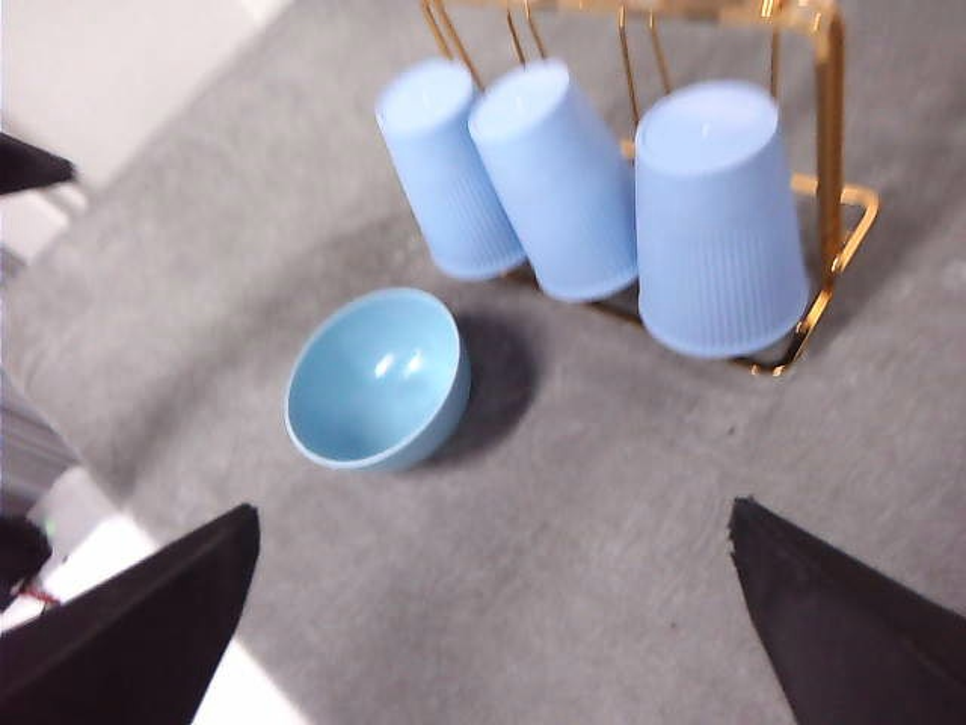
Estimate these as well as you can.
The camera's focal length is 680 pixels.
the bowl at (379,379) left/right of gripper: Left.
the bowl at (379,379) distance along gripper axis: 31.6 cm.
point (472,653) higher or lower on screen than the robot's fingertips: Lower.
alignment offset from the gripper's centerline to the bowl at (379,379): Left 7.8 cm, down 10.5 cm.
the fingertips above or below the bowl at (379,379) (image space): Below.
